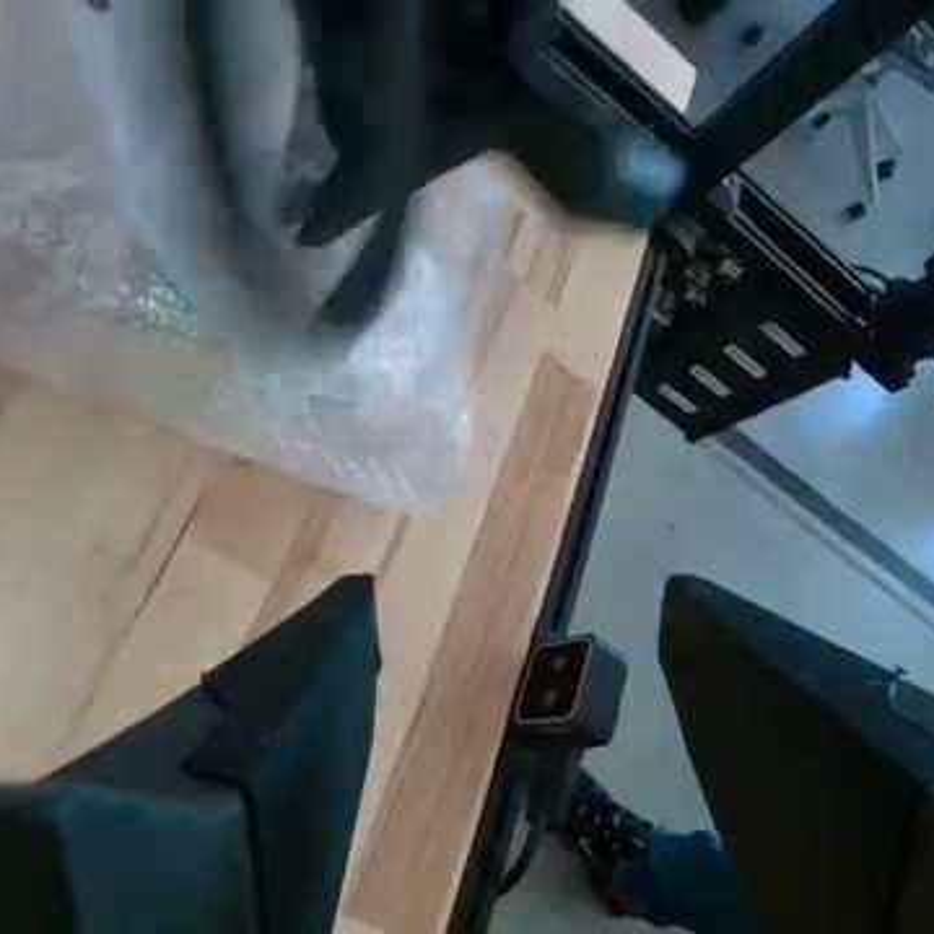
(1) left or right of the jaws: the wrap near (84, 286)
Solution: left
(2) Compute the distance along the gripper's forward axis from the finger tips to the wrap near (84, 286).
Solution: 11.5 in
